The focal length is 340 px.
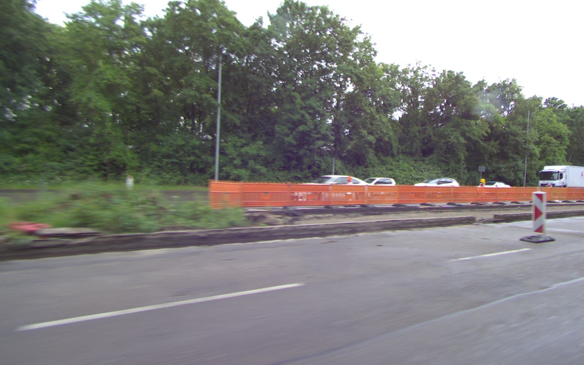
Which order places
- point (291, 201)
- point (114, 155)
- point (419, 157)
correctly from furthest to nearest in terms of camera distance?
point (419, 157)
point (114, 155)
point (291, 201)

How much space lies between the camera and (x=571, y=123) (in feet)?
180

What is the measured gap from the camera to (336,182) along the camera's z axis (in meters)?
16.0

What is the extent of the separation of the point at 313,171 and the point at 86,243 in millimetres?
24604

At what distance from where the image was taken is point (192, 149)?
2672 cm

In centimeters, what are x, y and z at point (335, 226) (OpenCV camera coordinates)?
(128, 125, 1012)

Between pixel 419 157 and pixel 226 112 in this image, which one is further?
pixel 419 157

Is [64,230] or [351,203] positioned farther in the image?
[351,203]

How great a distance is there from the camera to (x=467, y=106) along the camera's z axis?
38.2 metres

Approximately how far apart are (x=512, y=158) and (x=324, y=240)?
43417 millimetres

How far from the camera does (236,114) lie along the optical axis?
28.7m

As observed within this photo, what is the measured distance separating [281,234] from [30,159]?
21829 millimetres

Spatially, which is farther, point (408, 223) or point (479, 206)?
point (479, 206)

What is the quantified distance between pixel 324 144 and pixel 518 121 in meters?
25.8

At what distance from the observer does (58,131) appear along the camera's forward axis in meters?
25.5

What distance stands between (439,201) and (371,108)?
15.4 m

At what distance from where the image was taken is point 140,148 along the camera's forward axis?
28.3 m

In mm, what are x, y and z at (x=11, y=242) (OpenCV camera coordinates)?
(-5196, 1072, 6684)

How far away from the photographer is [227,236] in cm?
861

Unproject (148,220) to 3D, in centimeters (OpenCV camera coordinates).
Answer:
(-324, 82, 797)

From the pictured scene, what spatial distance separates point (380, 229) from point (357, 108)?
2753 cm

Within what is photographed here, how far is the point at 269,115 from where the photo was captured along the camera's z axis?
36.5 m

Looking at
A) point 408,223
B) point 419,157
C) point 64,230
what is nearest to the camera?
point 64,230
